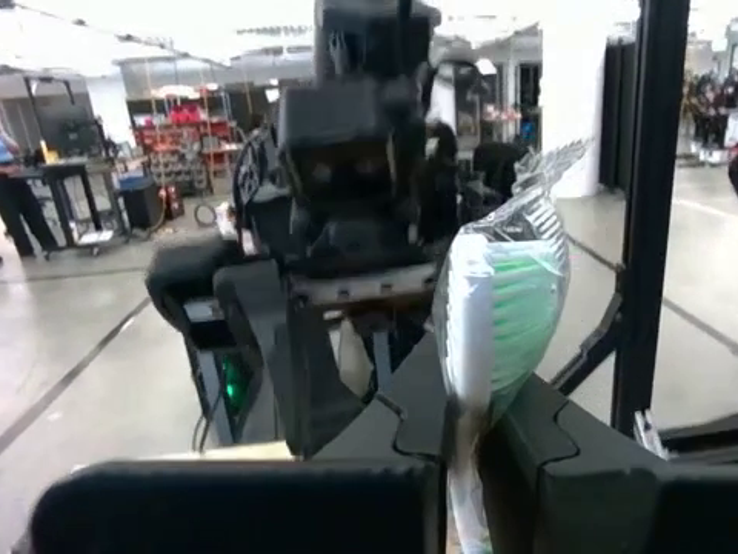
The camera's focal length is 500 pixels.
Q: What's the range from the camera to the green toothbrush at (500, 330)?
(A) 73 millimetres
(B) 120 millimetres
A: A
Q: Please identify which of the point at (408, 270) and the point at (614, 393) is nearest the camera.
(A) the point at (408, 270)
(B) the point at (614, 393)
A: A
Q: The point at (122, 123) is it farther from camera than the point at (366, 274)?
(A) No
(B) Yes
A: B
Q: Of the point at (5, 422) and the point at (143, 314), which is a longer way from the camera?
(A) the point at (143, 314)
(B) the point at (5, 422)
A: A
